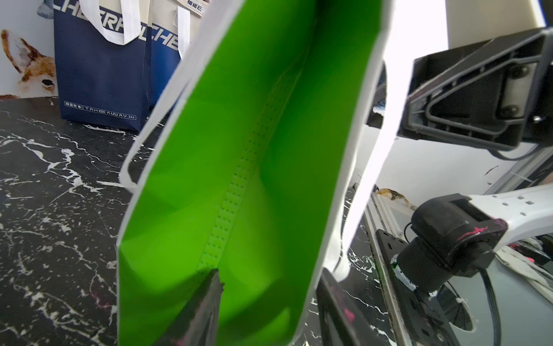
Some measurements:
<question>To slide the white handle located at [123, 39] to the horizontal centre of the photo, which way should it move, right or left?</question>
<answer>right</answer>
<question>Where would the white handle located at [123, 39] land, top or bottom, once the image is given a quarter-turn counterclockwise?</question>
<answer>bottom</answer>
